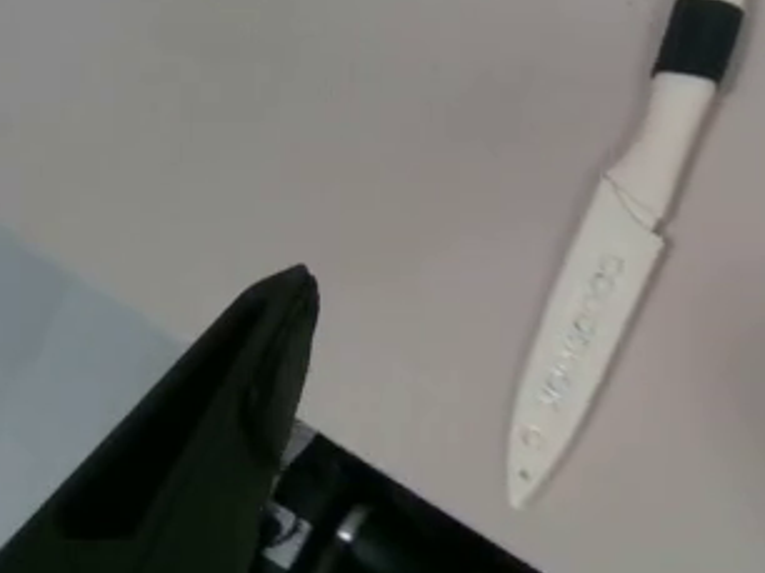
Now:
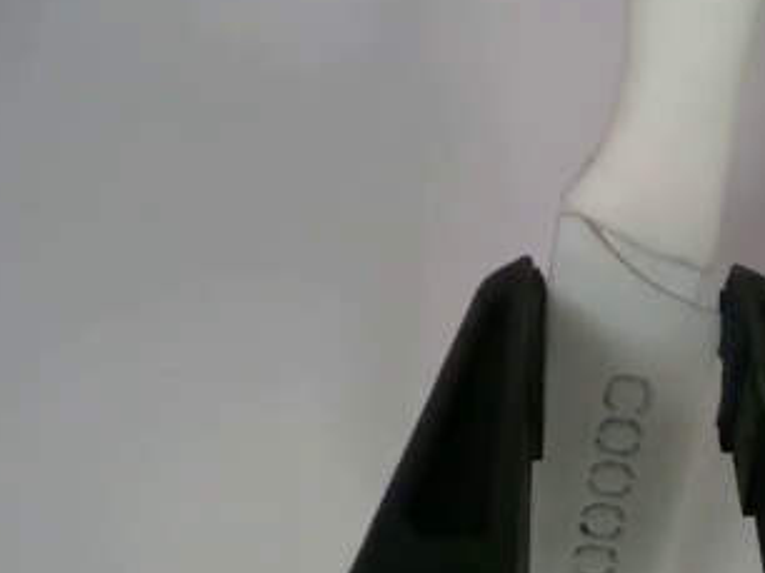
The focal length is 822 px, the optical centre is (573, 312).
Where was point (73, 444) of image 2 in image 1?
[169, 100]
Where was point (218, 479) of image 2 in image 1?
[260, 136]
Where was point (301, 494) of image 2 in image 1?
[313, 153]
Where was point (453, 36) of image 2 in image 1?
out of view
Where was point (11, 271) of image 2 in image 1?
out of view
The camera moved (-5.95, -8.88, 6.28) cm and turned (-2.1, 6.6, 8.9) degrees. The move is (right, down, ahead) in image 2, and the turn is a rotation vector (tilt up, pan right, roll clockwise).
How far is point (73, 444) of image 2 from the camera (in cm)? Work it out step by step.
Same point in image 1: (169, 100)
Lens distortion: small
Without the rotation = (169, 100) rotated by (2.1, -6.6, -8.9) degrees = (6, 130)
Shift in y = 130 - 444 = -314 px
Pixels from centre = 130 - 312 = -182 px
Depth = (focal length * move down - pixels from centre * move ahead) / shift = (822 * (-8.88) - (-182) * 6.28) / (-314) = (-7299.36 - (-1142.96)) / (-314) = -6156.4 / (-314) = 19.6 cm
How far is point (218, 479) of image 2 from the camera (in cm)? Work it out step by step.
Same point in image 1: (260, 136)
Lens distortion: small
Without the rotation = (260, 136) rotated by (2.1, -6.6, -8.9) degrees = (115, 155)
Shift in y = 155 - 479 = -324 px
Pixels from centre = 155 - 312 = -157 px
Depth = (focal length * move down - pixels from centre * move ahead) / shift = (822 * (-8.88) - (-157) * 6.28) / (-324) = (-7299.36 - (-985.96)) / (-324) = -6313.4 / (-324) = 19.5 cm
